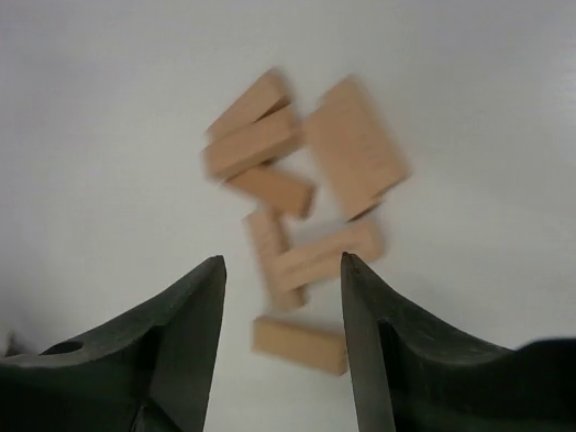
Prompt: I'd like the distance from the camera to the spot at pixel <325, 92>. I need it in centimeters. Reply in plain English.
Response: The depth at the spot at pixel <325, 92> is 30.0 centimeters.

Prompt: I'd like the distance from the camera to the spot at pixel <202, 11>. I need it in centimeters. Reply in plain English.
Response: The depth at the spot at pixel <202, 11> is 36.0 centimeters.

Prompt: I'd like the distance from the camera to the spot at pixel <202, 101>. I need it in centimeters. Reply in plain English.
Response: The depth at the spot at pixel <202, 101> is 36.6 centimeters.

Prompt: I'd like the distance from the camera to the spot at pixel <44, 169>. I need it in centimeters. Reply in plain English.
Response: The depth at the spot at pixel <44, 169> is 51.6 centimeters.

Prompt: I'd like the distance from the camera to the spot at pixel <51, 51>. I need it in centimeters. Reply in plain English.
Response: The depth at the spot at pixel <51, 51> is 49.4 centimeters.

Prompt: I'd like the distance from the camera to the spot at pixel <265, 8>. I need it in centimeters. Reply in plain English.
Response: The depth at the spot at pixel <265, 8> is 32.4 centimeters.

